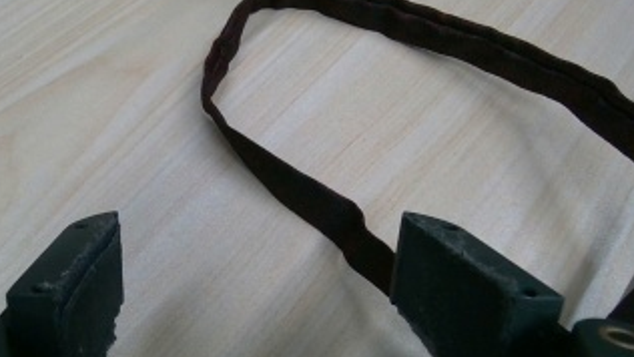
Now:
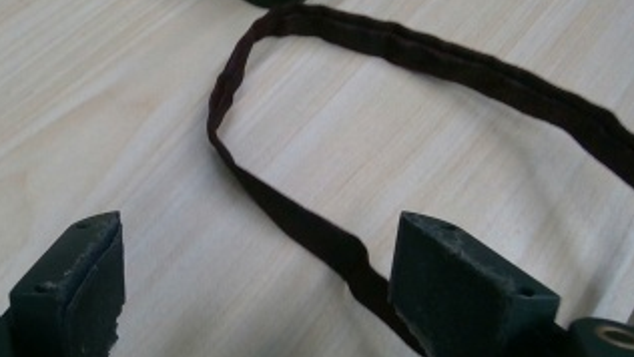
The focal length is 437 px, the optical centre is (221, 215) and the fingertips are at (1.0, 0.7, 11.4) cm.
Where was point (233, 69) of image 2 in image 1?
[229, 35]
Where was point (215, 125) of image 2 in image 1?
[210, 92]
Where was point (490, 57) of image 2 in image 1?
[490, 29]
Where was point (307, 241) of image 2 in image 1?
[301, 209]
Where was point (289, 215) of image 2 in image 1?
[284, 182]
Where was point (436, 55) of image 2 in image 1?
[434, 27]
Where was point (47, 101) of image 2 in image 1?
[36, 65]
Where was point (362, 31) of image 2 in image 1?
[360, 3]
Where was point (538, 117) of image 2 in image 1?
[536, 91]
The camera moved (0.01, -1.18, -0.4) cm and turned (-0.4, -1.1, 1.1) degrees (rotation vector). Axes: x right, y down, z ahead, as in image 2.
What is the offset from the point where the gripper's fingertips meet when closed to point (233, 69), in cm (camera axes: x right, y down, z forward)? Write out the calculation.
In image 1: (229, 35)
Lens distortion: small
Without the rotation = (229, 35) rotated by (0.4, 1.1, -1.1) degrees = (234, 31)
Parallax in y = 31 − 69 = -38 px
Pixels from centre = 31 − 215 = -184 px
Depth = (focal length × move down − pixels from centre × move ahead) / parallax = (437 × (-1.18) − (-184) × (-0.4)) / (-38) = (-515.66 − 73.6) / (-38) = -589.26 / (-38) = 15.5 cm
Right of the camera = (x − centre x) × depth / focal length = (233 − 221) × 15.5 / 437 = 0.4 cm
Down from the camera = (y − centre y) × depth / focal length = (69 − 215) × 15.5 / 437 = -5.2 cm
Offset = (right, down, depth) − fingertips = (0.4, -5.2, 15.5) − (1.0, 0.7, 11.4) = (-0.6, -5.9, 4.1) cm
Between the fingers? no
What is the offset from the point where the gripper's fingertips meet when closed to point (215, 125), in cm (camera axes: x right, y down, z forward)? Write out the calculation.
In image 1: (210, 92)
Lens distortion: small
Without the rotation = (210, 92) rotated by (0.4, 1.1, -1.1) degrees = (216, 89)
Parallax in y = 89 − 125 = -36 px
Pixels from centre = 89 − 215 = -126 px
Depth = (focal length × move down − pixels from centre × move ahead) / parallax = (437 × (-1.18) − (-126) × (-0.4)) / (-36) = (-515.66 − 50.4) / (-36) = -566.06 / (-36) = 15.7 cm
Right of the camera = (x − centre x) × depth / focal length = (215 − 221) × 15.7 / 437 = -0.2 cm
Down from the camera = (y − centre y) × depth / focal length = (125 − 215) × 15.7 / 437 = -3.2 cm
Offset = (right, down, depth) − fingertips = (-0.2, -3.2, 15.7) − (1.0, 0.7, 11.4) = (-1.2, -3.9, 4.3) cm
Between the fingers? no
